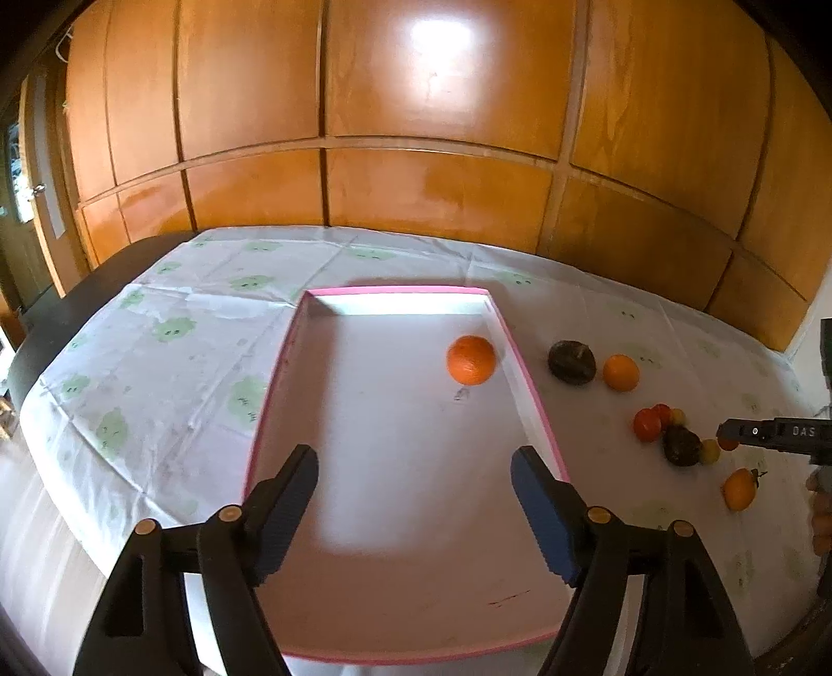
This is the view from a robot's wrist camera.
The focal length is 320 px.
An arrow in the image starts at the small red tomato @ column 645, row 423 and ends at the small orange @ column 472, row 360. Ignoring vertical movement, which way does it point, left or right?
left
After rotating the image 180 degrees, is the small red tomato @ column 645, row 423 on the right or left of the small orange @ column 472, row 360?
left
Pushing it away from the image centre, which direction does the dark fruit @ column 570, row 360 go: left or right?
right
